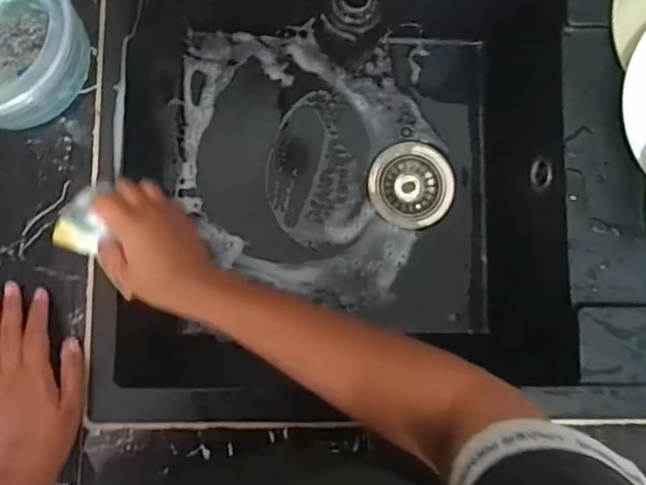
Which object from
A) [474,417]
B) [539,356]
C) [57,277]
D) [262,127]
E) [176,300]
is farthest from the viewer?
[262,127]

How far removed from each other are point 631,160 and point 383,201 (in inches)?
11.54

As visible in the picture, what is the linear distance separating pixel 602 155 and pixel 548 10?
17.7 cm

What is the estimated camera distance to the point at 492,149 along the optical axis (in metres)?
0.740

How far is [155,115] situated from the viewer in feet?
2.269

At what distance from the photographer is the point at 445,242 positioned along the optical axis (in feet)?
3.971

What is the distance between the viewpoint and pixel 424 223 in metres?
0.744

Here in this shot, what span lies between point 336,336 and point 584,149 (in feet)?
1.040

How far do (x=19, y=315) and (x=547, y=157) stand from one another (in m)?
0.539

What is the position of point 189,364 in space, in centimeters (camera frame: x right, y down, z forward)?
(-14.3, 12.8, 62.9)

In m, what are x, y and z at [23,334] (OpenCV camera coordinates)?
(-0.262, 0.079, 0.513)

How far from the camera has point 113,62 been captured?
1.788 feet

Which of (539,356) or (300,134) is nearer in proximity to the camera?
(539,356)

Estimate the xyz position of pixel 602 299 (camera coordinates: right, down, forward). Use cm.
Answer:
(27.3, 5.4, 57.8)

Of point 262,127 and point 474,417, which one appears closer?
point 474,417

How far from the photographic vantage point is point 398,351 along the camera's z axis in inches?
17.87

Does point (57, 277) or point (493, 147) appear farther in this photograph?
point (493, 147)

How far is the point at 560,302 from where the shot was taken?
0.600 metres

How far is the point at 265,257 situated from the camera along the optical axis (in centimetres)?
73.2

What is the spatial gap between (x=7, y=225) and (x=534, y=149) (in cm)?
54.4

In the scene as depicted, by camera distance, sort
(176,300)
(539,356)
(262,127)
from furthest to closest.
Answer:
(262,127) > (539,356) > (176,300)

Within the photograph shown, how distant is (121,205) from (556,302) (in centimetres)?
43.7

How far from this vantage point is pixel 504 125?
715 mm
